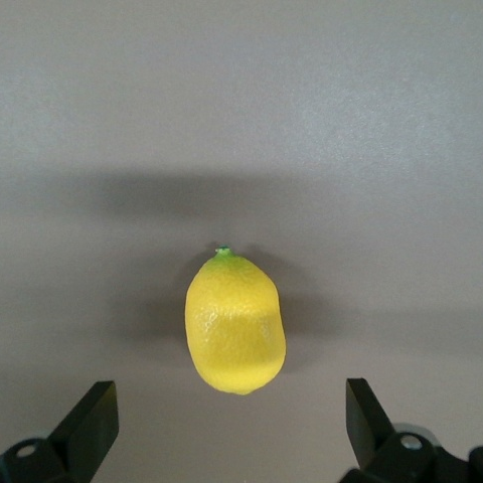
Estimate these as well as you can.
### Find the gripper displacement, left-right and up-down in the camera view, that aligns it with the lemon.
left 0.3 cm / up 1.2 cm

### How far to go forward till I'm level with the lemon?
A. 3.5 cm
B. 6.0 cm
B.

